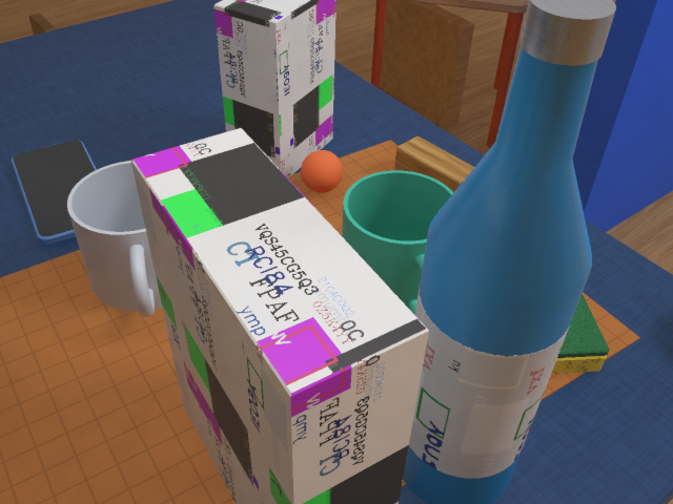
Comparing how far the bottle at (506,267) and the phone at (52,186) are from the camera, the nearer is the bottle.
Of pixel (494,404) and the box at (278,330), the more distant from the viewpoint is pixel (494,404).
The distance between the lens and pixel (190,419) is 0.459 m.
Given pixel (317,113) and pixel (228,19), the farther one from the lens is pixel (317,113).
